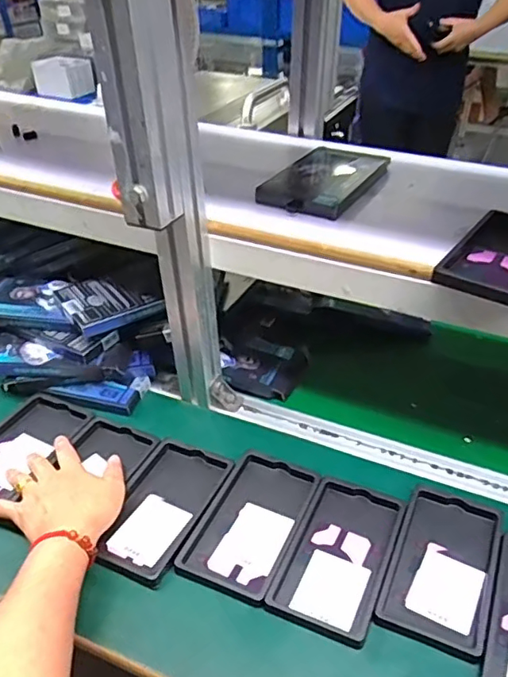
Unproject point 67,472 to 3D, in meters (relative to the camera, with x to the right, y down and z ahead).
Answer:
(-0.191, 0.139, 0.566)

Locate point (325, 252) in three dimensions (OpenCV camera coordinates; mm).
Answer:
(71, -83, 550)

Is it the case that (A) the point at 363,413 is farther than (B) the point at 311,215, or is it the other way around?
(A) the point at 363,413

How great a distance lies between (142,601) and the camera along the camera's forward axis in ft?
1.617

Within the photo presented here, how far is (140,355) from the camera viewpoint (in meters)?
0.718

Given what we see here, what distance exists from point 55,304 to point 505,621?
0.621 metres

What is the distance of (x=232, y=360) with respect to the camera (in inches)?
28.74

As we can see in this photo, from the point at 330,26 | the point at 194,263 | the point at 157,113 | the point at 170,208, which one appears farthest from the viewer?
the point at 330,26

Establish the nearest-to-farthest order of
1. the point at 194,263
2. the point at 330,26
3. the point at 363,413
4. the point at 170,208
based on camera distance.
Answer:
the point at 170,208 < the point at 194,263 < the point at 363,413 < the point at 330,26

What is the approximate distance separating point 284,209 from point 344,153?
169 millimetres

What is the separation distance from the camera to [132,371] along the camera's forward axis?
71.6cm

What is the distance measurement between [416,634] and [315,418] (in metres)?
0.282

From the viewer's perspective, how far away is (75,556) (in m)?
0.463

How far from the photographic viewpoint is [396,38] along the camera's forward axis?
1786 millimetres

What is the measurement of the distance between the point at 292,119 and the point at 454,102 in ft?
4.779

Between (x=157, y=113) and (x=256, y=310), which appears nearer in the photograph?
(x=157, y=113)

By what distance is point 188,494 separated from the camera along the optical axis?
1.882 feet

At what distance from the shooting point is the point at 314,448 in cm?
63.7

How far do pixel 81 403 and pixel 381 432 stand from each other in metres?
0.368

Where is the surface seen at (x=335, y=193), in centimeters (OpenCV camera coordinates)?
(8.9, -15.6, 61.5)

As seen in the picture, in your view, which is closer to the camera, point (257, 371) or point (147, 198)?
point (147, 198)

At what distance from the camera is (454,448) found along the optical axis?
2.060 ft

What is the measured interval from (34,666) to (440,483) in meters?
0.420
